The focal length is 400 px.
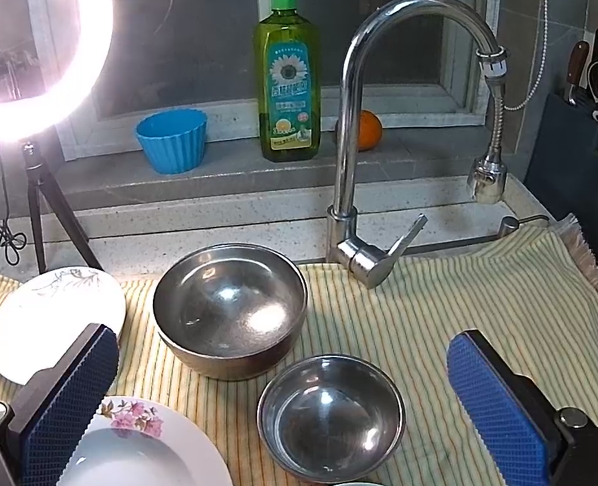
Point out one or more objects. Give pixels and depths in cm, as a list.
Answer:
- striped towel (505, 298): 42.4 cm
- large steel bowl (229, 309): 39.0 cm

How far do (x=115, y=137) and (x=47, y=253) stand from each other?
0.744 feet

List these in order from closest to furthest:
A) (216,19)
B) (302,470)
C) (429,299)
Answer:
(302,470) → (429,299) → (216,19)

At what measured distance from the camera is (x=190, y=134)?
0.535 m

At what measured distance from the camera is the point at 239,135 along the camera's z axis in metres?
0.651

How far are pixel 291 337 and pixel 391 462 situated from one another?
14.0cm

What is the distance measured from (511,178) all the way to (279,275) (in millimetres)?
471

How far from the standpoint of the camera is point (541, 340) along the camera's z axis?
372 mm

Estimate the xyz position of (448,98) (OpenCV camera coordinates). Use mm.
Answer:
(293, -274, 703)

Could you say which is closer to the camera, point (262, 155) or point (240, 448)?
point (240, 448)

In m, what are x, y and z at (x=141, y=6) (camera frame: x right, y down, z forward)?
(-0.242, -0.365, 0.508)

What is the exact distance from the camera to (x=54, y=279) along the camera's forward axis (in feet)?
1.424

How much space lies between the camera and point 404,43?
64.7cm

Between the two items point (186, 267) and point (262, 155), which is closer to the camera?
point (186, 267)

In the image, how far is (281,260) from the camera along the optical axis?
15.49 inches

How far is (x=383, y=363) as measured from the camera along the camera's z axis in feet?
1.227

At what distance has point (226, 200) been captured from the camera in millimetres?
583

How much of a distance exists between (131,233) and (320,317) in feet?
1.114
